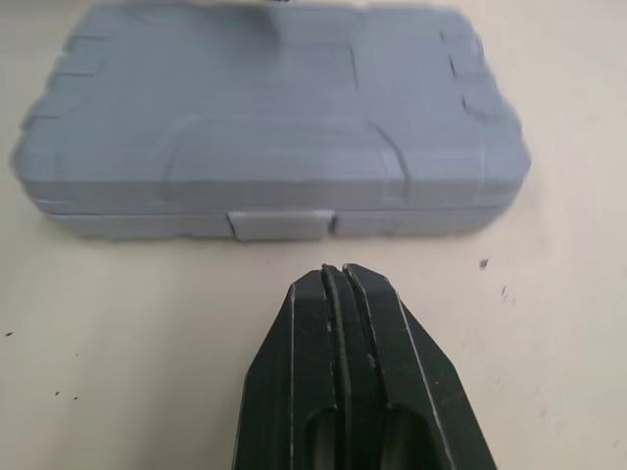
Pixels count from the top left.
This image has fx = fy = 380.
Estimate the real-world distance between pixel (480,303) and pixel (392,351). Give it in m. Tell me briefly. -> roughly 0.101 m
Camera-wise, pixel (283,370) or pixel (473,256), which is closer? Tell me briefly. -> That's pixel (283,370).
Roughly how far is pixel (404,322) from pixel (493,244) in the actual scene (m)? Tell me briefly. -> They're about 0.112 m apart.
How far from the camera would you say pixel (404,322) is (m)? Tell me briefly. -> 0.068 m from the camera.
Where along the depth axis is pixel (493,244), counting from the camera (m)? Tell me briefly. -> About 0.162 m.
